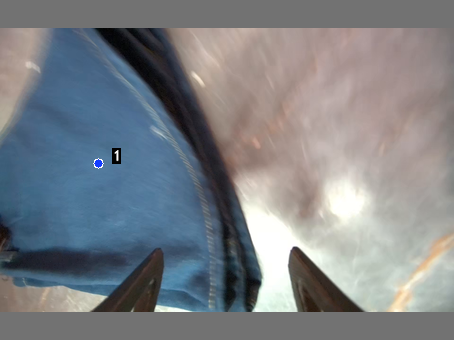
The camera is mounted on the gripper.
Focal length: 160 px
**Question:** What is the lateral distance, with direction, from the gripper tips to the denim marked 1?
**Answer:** 11.0 centimeters left.

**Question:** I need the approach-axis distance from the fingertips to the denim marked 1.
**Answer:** 6.8 centimeters.

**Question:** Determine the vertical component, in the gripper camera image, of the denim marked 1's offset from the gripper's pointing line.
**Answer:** 2.6 centimeters up.

